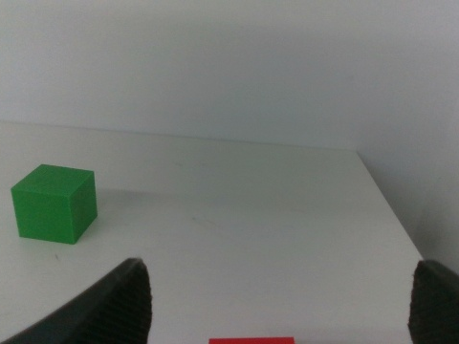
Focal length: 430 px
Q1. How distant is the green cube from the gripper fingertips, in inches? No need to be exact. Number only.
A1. 12

